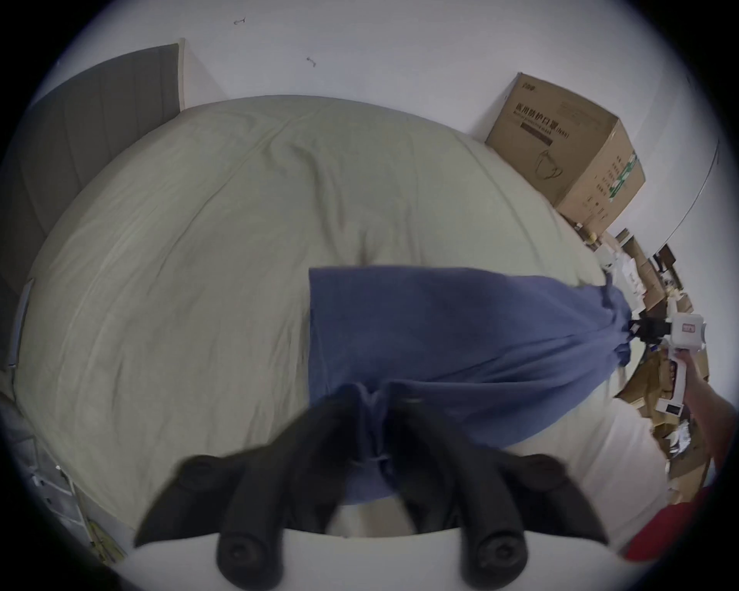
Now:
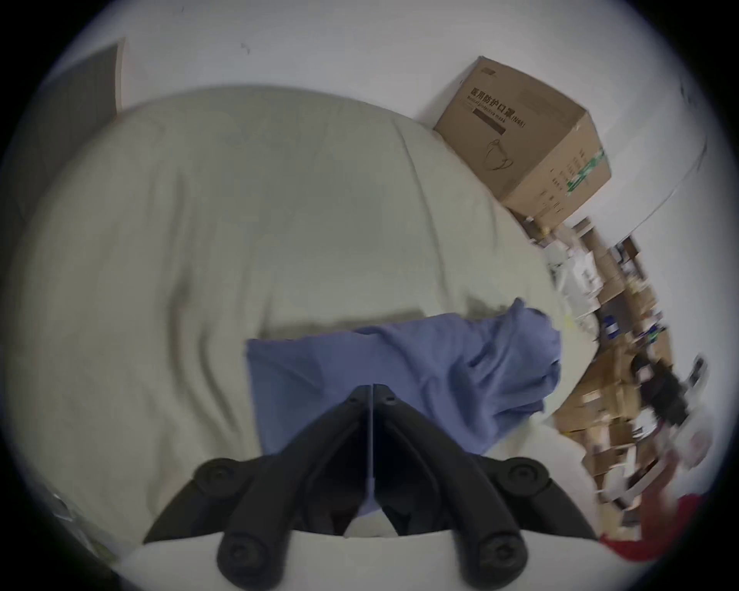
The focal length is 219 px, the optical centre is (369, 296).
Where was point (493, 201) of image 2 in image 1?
[550, 206]
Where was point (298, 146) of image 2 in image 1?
[387, 141]
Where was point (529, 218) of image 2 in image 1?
[578, 225]
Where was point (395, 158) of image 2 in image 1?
[466, 162]
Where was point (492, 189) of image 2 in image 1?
[547, 196]
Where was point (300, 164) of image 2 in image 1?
[396, 153]
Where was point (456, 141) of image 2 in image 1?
[509, 153]
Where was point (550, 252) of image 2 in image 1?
[600, 255]
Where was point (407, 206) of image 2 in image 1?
[490, 197]
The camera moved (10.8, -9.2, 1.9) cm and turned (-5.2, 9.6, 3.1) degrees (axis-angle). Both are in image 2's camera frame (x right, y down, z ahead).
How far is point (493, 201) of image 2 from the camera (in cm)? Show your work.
In image 1: (550, 206)
Lens distortion: too large to triangulate
Depth by eye ≈ 63.8 cm
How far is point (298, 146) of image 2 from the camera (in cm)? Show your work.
In image 1: (387, 141)
Lens distortion: too large to triangulate
Depth by eye ≈ 40.4 cm
